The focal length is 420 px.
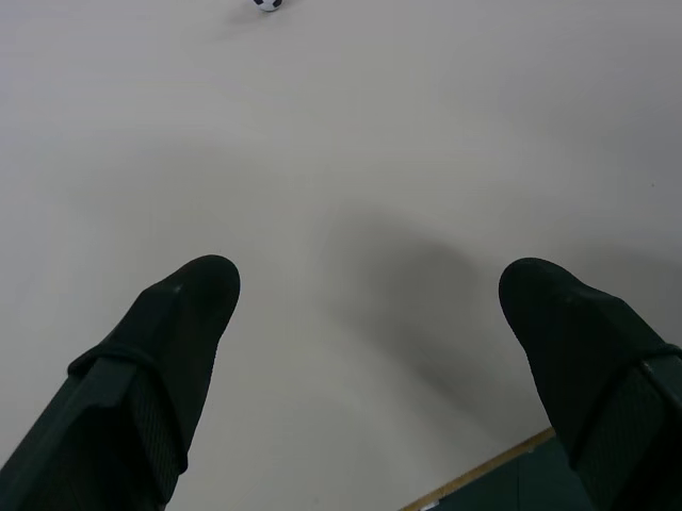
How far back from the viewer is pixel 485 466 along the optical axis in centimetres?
10.0

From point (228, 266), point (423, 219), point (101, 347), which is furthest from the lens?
point (423, 219)

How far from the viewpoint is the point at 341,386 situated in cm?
11.3

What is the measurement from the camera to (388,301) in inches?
5.01

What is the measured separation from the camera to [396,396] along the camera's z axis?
0.111 m

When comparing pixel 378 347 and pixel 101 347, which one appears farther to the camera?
pixel 378 347

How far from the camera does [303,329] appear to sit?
0.125 meters

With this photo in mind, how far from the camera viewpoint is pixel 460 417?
105 millimetres

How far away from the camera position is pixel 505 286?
10.0 cm

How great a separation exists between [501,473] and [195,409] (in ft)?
0.241

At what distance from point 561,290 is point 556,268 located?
0.013 meters

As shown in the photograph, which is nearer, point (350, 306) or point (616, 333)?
point (616, 333)

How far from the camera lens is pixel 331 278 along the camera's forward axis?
13.6 cm

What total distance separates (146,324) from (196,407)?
0.063 ft

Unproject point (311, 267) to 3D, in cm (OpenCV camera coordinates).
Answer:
(-1.0, 0.4, 13.9)

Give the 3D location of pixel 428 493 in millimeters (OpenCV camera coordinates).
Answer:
(21, 56, 99)

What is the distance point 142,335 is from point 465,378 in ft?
0.262
